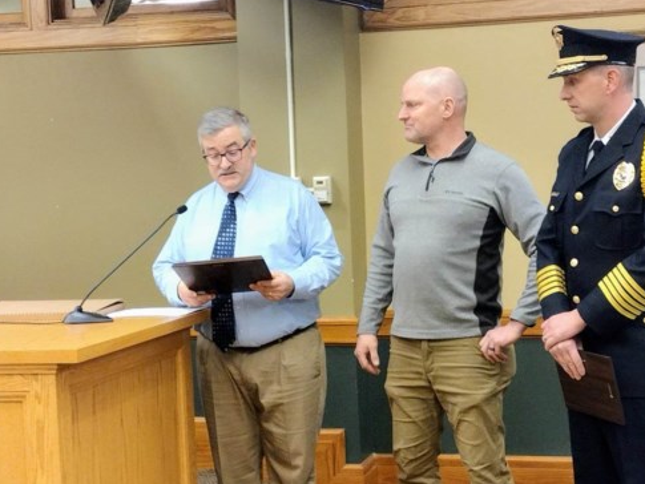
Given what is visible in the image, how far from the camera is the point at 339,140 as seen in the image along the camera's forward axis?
166 inches

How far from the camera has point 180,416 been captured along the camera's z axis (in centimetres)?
317

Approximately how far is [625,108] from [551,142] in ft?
5.38

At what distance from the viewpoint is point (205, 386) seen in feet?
11.2

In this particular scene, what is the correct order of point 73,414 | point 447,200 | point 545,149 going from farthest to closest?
1. point 545,149
2. point 447,200
3. point 73,414

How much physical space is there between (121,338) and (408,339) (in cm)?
91

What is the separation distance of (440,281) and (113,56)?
7.53 feet

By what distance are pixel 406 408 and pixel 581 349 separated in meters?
0.70

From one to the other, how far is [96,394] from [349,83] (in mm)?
1989

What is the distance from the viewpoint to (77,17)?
4793 millimetres

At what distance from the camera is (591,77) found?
2.53m

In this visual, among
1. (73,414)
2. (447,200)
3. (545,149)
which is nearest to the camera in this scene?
(73,414)

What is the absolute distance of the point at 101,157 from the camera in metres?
4.73

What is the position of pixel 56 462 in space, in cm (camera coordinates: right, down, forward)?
(-64, 53, 246)

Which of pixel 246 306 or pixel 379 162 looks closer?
pixel 246 306

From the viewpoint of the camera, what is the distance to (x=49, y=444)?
247cm

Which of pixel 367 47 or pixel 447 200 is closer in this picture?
pixel 447 200

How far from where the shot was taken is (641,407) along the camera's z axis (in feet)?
8.06

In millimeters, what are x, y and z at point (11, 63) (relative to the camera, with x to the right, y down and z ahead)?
(-1408, -808, 4793)

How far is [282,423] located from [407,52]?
1.77m

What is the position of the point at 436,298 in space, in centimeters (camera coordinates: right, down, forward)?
(34, 17, 303)

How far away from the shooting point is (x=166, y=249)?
3.42 m

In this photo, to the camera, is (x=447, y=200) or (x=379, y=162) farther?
(x=379, y=162)
